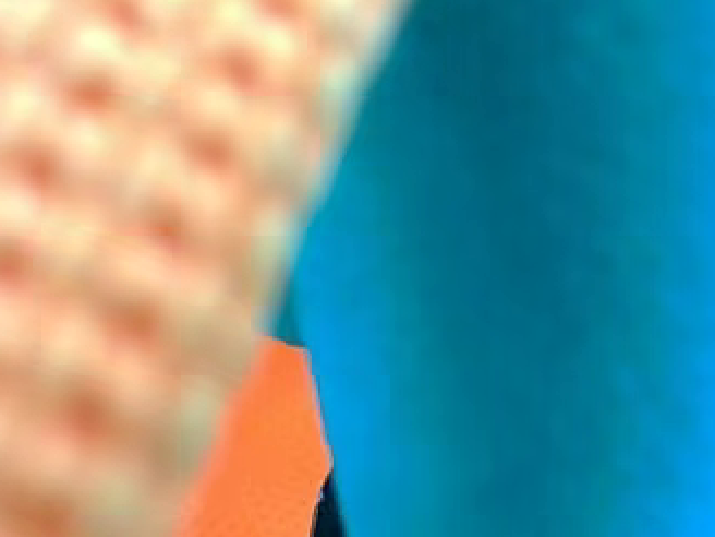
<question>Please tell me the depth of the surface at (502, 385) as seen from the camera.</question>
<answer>Roughly 0.04 metres.</answer>
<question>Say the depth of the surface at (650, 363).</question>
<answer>It's about 0.04 metres away.</answer>
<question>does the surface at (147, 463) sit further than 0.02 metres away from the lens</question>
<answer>yes</answer>
